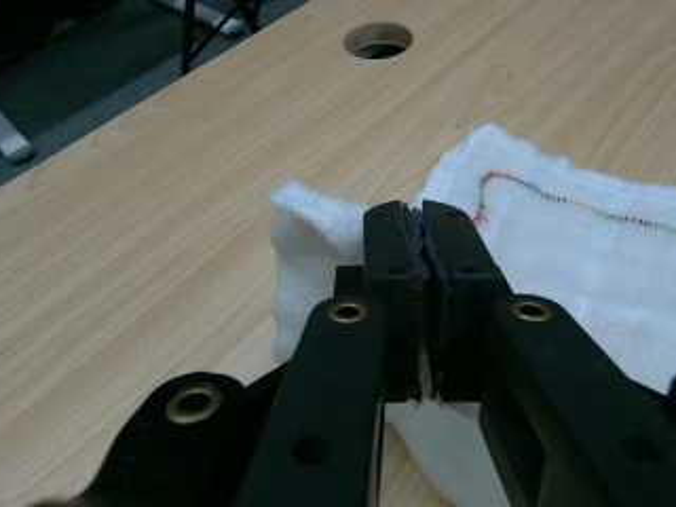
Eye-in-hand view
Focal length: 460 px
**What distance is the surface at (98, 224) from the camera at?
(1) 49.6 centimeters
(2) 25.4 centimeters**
(2)

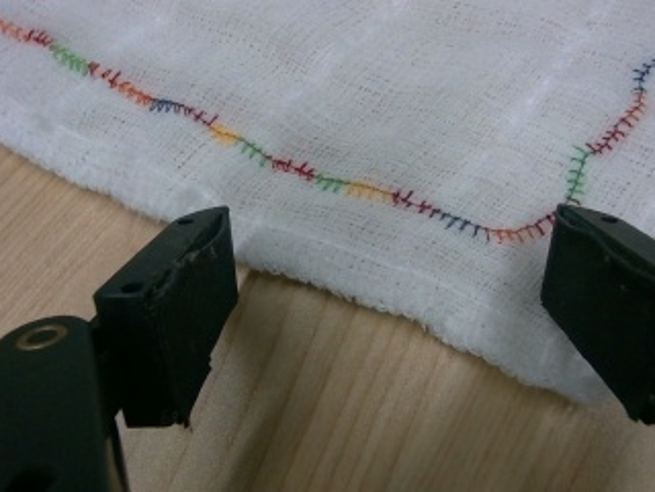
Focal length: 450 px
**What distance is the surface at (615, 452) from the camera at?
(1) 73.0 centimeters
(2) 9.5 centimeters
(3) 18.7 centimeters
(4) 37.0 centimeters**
(2)

